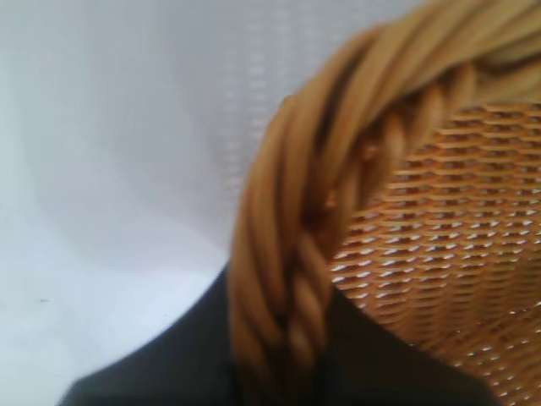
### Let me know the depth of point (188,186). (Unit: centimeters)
19.0 cm

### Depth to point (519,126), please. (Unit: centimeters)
18.6 cm

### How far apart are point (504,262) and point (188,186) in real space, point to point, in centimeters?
16.0 cm

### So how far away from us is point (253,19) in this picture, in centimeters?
17.4 cm

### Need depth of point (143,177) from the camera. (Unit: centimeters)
18.1 cm

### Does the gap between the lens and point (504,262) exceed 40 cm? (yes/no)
no

